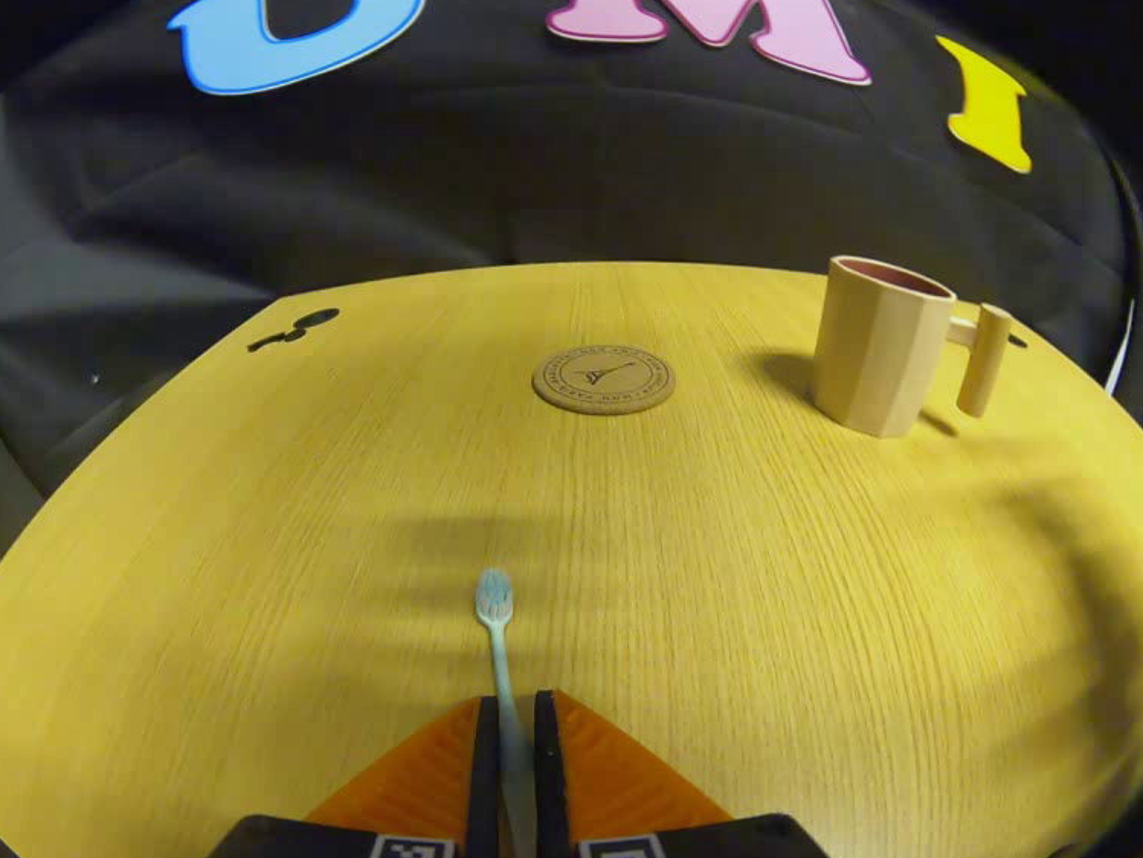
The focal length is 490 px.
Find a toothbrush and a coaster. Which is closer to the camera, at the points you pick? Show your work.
Toothbrush: pixel (498, 612), depth: about 17.4 cm
Coaster: pixel (603, 379), depth: about 29.2 cm
Comparison: 17.4 < 29.2
Answer: toothbrush
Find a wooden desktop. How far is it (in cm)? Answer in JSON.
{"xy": [276, 551], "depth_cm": 21.5}
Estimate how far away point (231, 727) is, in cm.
14.3
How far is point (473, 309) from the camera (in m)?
0.416
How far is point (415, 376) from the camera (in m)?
0.330
